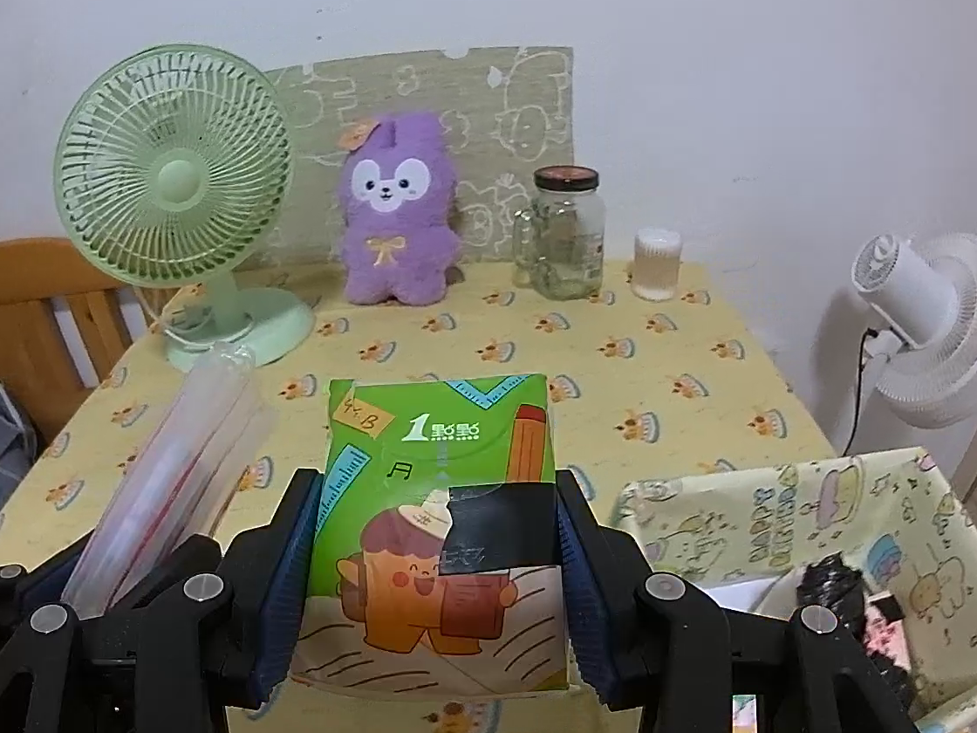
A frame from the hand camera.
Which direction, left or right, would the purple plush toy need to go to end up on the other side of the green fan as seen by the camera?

Left.

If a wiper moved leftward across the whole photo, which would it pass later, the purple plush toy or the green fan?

The green fan.

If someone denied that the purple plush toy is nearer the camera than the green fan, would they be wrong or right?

Right.

